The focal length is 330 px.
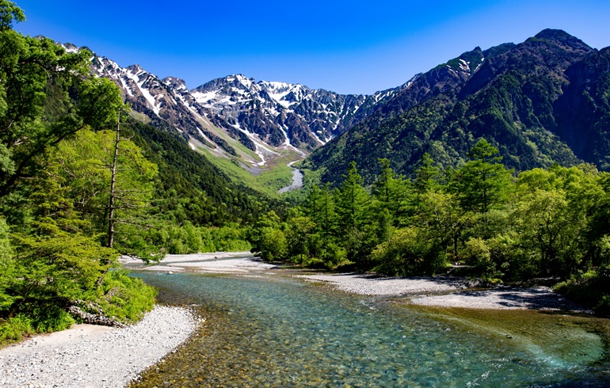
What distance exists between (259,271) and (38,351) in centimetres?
4086

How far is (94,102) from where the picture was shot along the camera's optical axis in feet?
76.5

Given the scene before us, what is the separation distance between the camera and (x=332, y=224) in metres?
61.1

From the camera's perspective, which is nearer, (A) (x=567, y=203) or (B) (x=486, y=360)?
(B) (x=486, y=360)

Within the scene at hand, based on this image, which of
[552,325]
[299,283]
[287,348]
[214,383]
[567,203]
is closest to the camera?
[214,383]

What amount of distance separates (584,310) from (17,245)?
3372 centimetres

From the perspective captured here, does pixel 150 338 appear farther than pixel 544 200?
No

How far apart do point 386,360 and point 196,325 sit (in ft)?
36.6

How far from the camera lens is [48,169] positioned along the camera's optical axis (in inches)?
992

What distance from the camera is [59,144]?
25.5 metres

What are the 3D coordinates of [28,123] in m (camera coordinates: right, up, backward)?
(-20.27, 5.21, -24.27)

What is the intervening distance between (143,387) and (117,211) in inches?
687

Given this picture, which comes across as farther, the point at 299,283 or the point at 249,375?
the point at 299,283

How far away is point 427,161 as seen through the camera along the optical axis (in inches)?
2313

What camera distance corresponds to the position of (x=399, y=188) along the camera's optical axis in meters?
54.4

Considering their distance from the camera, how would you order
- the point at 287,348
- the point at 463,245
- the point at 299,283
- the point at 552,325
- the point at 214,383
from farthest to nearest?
1. the point at 463,245
2. the point at 299,283
3. the point at 552,325
4. the point at 287,348
5. the point at 214,383

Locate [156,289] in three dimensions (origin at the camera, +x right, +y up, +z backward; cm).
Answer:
(-1438, -924, -3200)

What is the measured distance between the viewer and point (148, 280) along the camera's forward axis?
132ft

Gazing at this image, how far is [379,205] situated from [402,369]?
42.5 m

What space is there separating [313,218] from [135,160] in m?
43.8

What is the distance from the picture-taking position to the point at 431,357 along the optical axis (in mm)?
14156

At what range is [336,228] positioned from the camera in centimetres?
5994

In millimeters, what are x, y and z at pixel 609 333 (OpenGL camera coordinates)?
(15238, -6995, -16531)
